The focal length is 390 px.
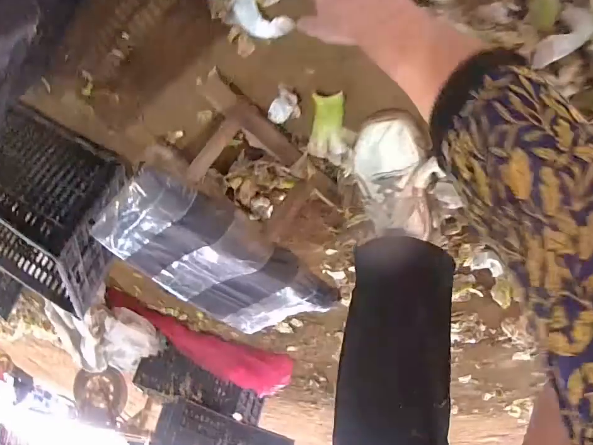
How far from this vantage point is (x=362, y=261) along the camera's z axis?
47.6cm

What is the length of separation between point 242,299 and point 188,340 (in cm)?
87.3

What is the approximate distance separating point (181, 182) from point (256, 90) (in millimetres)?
190

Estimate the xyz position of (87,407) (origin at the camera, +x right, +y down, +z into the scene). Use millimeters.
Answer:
(-1413, 1180, 2053)

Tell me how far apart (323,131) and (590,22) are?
1.199 feet

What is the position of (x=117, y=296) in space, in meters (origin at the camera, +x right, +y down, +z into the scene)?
(-0.590, 0.237, 1.151)

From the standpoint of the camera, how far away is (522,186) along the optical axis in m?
0.150

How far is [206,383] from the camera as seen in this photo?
122.4cm

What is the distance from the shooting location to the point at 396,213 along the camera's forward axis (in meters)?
0.494

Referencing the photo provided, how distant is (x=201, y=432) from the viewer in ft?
3.574

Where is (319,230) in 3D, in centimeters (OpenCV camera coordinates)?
(4.1, 1.4, 69.4)

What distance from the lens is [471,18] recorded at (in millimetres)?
346

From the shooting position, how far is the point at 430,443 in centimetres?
29.5

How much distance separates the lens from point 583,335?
0.373 ft

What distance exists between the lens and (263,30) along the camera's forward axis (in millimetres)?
423

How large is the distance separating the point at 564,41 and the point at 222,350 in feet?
4.152
